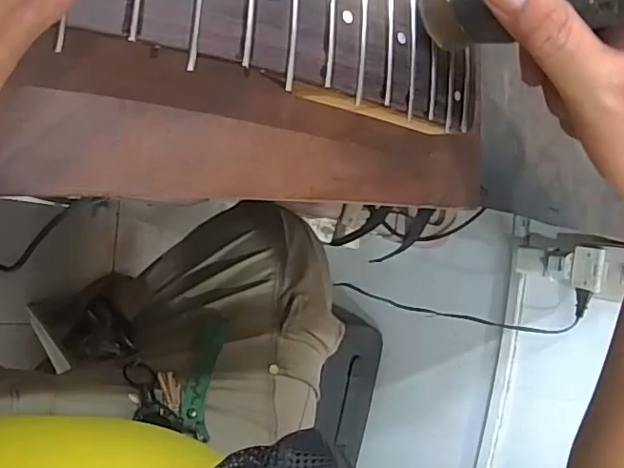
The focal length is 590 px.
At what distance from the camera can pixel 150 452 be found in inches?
14.32

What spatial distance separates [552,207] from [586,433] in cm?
18.8

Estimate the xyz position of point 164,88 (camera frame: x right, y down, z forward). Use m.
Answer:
(-0.052, -0.053, 0.202)

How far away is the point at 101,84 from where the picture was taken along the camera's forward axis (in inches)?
7.34

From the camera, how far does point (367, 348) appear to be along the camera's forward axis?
1034mm

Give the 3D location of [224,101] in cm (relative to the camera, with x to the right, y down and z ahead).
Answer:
(-3.2, -5.1, 21.9)

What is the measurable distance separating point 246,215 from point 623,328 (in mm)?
442

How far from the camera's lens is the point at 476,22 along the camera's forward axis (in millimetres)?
230

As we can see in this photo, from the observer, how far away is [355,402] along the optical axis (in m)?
1.02

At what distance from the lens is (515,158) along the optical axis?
40.1cm

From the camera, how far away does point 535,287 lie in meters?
0.85

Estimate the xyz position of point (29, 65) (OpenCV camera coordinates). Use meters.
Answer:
(-0.089, -0.057, 0.169)

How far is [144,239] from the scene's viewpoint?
1.02 meters

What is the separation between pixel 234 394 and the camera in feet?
1.63
